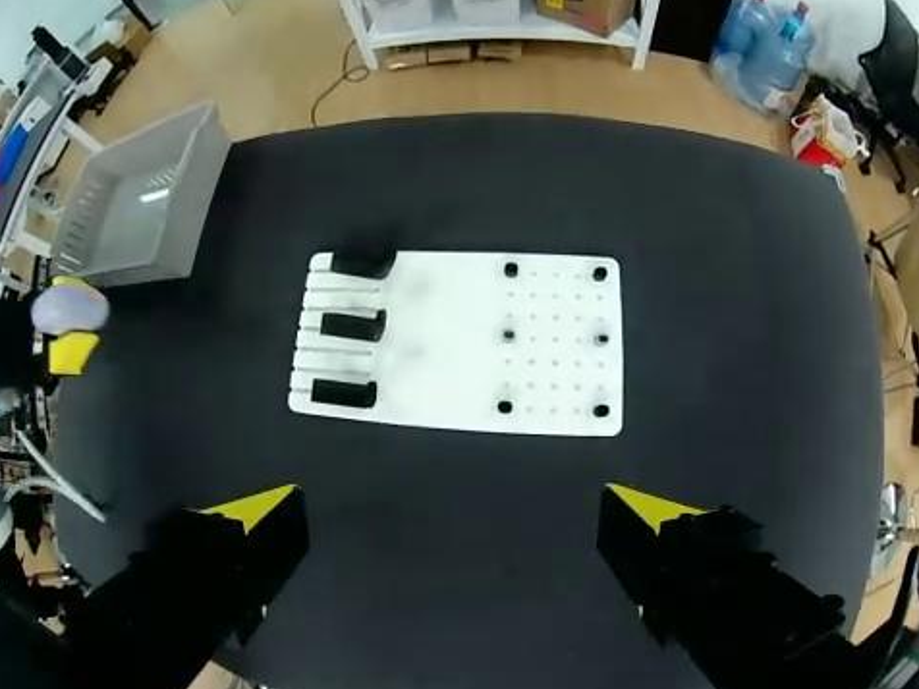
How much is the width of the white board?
15.7 centimeters
